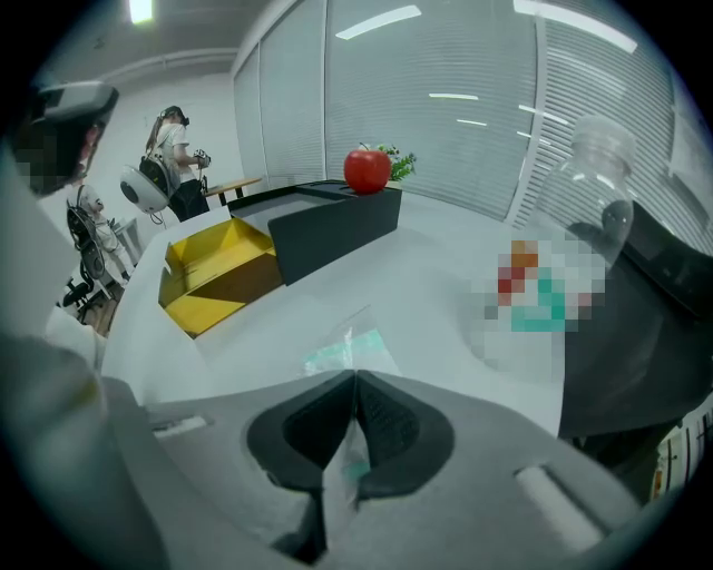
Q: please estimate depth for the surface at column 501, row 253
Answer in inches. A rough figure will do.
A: I'd estimate 12 inches.
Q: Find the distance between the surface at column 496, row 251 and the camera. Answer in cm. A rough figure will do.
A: I'd say 30 centimeters.
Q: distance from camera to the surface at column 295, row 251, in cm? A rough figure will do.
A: Looks like 18 centimeters.
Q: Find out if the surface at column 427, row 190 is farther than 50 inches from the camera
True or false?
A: False
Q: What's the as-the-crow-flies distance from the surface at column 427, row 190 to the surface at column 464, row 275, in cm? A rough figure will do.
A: My estimate is 64 centimeters.
